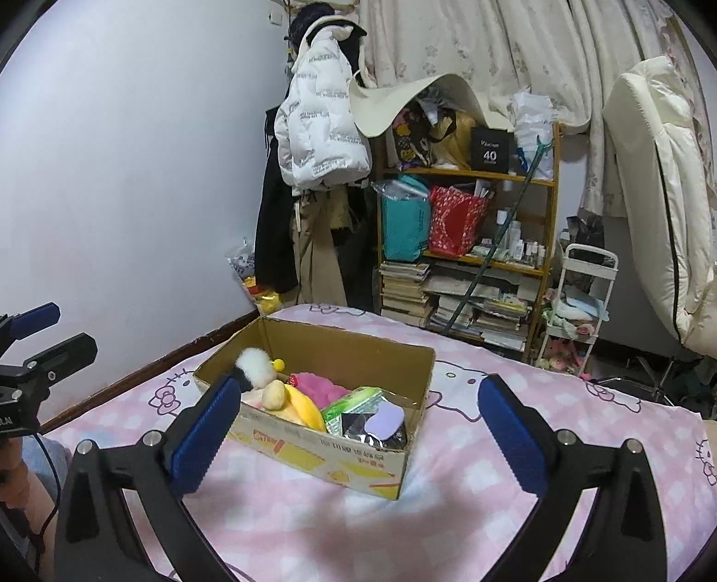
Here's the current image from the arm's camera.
Input: Give the depth of point (409, 370) relative to the camera. Measure in metres. Tell me briefly.
Output: Measured from the camera, point (409, 370) is 0.330 m away.
Input: Point (406, 245) or point (252, 349): which one is nearer the camera? Tell me briefly.
Output: Out of point (406, 245) and point (252, 349), closest to the camera is point (252, 349).
Input: Is point (341, 107) more in the foreground than point (210, 292)?
Output: Yes
Input: Work out how far point (173, 365) is from the camera's viewpoint. Measure in metres. Tell me briefly.
Output: Measured from the camera, point (173, 365) is 1.071 m away.
